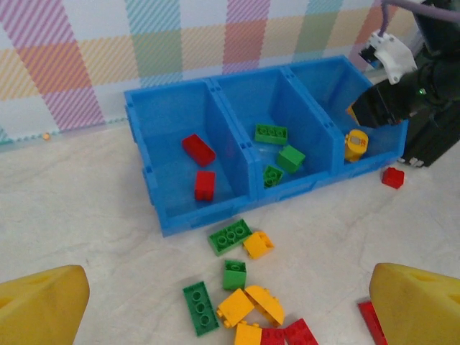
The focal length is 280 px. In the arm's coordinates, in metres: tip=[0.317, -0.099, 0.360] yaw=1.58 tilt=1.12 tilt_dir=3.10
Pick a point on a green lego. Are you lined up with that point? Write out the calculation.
Green lego: at (205, 321)
Spot straight below the gripper: below the picture
Gap right in the picture ≈ 0.001 m
Gap up in the picture ≈ 0.045 m
Picture right, in the arm's axes = (cos(yaw), sin(yaw)) = (cos(1.58), sin(1.58)) = (-0.009, 1.000)
Picture up, in the arm's axes = (-sin(yaw), cos(yaw)) = (-1.000, -0.009)
Move = gap right × picture right + gap up × picture up = 0.001 × (-0.009, 1.000) + 0.045 × (-1.000, -0.009) = (-0.045, 0.001) m
Goal = tip + move = (0.317, -0.099) + (-0.045, 0.001) = (0.272, -0.098) m
Length of the move = √((-0.045)² + 0.001²) = 0.045 m
Lined up (within 0.02 m)? 0.045 ≥ 0.02, so no
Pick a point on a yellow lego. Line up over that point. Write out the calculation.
Yellow lego: at (257, 244)
Spot straight below the gripper: below the picture
Gap right in the picture ≈ 0.076 m
Gap up in the picture ≈ 0.150 m
Picture right, in the arm's axes = (cos(yaw), sin(yaw)) = (cos(1.58), sin(1.58)) = (-0.009, 1.000)
Picture up, in the arm's axes = (-sin(yaw), cos(yaw)) = (-1.000, -0.009)
Move = gap right × picture right + gap up × picture up = 0.076 × (-0.009, 1.000) + 0.150 × (-1.000, -0.009) = (-0.151, 0.075) m
Goal = tip + move = (0.317, -0.099) + (-0.151, 0.075) = (0.166, -0.024) m
Length of the move = √((-0.151)² + 0.075²) = 0.169 m
Lined up already (within 0.02 m)? 0.169 ≥ 0.02, so no
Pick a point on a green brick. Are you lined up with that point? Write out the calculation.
Green brick: at (235, 269)
Spot straight below the gripper: below the picture
Gap right in the picture ≈ 0.043 m
Gap up in the picture ≈ 0.116 m
Picture right, in the arm's axes = (cos(yaw), sin(yaw)) = (cos(1.58), sin(1.58)) = (-0.009, 1.000)
Picture up, in the arm's axes = (-sin(yaw), cos(yaw)) = (-1.000, -0.009)
Move = gap right × picture right + gap up × picture up = 0.043 × (-0.009, 1.000) + 0.116 × (-1.000, -0.009) = (-0.116, 0.042) m
Goal = tip + move = (0.317, -0.099) + (-0.116, 0.042) = (0.201, -0.057) m
Length of the move = √((-0.116)² + 0.042²) = 0.123 m
Lined up (within 0.02 m)? 0.123 ≥ 0.02, so no
